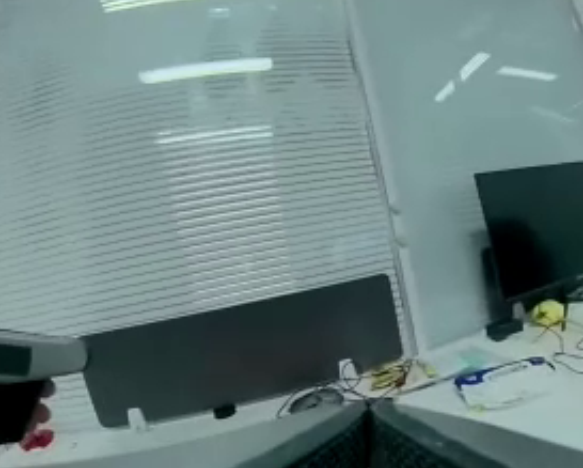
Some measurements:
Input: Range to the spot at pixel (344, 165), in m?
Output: 0.86 m
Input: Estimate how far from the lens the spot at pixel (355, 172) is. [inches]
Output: 34 in
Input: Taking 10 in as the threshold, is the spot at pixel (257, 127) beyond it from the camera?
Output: Yep
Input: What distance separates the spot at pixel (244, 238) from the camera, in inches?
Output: 32 in
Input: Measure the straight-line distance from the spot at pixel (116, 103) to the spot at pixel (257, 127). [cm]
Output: 39 cm
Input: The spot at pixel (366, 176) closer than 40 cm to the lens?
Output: Nope
